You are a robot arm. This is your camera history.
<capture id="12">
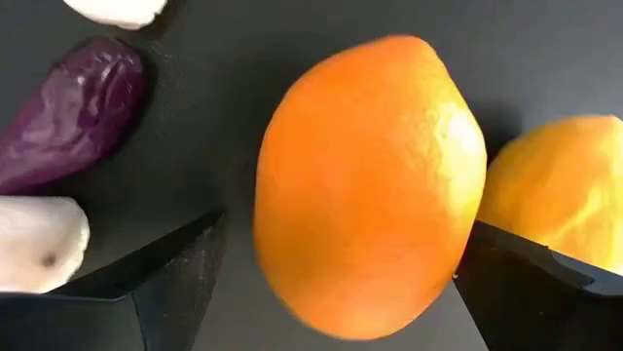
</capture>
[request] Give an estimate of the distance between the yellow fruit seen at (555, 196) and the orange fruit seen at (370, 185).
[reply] 2.5in
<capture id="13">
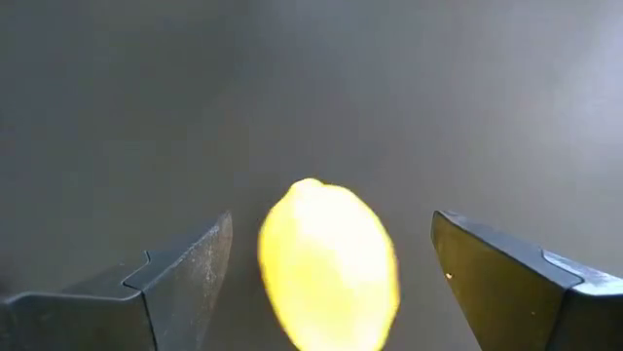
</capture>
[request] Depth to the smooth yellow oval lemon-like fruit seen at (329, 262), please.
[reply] 3.7in
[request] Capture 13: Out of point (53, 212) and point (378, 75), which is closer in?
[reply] point (53, 212)
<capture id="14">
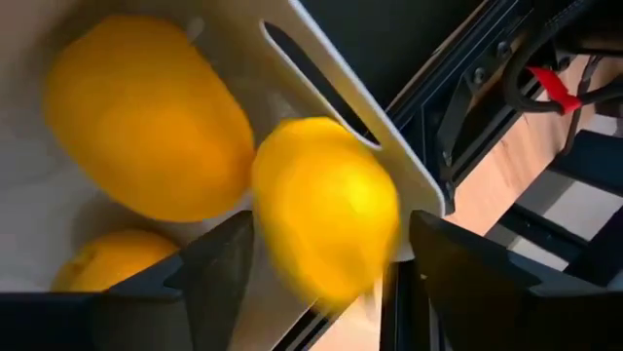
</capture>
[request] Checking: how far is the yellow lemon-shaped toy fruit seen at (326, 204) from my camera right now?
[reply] 3.3in
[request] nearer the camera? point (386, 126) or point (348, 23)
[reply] point (386, 126)
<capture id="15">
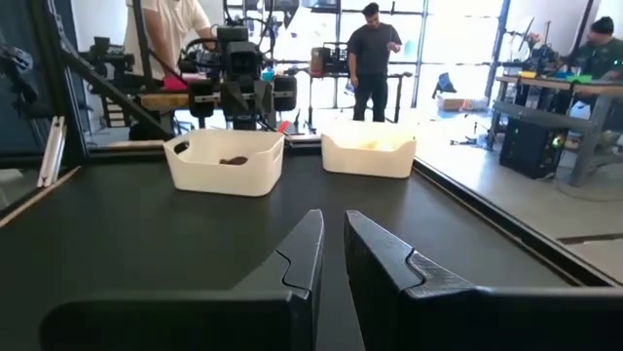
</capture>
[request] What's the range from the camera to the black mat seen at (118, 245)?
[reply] 16.3in
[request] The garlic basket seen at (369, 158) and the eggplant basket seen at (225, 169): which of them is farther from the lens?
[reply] the garlic basket
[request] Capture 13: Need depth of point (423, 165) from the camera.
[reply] 6.3in
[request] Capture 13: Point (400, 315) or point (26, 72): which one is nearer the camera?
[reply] point (400, 315)
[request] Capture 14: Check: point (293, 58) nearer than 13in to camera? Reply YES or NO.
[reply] YES
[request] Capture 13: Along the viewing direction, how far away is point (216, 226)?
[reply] 3.7in
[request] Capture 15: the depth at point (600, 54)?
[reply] 111.1in
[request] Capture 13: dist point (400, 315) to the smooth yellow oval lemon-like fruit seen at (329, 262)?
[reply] 2.5in
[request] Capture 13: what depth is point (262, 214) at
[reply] 5.7in
